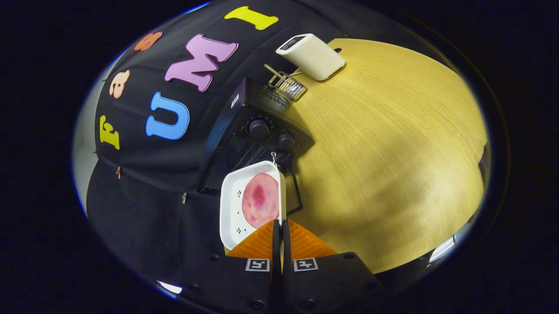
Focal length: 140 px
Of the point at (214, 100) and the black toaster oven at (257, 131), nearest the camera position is the black toaster oven at (257, 131).
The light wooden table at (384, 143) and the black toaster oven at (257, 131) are 21.9 centimeters apart.
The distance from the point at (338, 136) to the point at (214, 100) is 71.7 centimeters.
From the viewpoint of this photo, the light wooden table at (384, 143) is 19.5 centimeters away.
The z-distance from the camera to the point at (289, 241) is 10.0 centimeters.
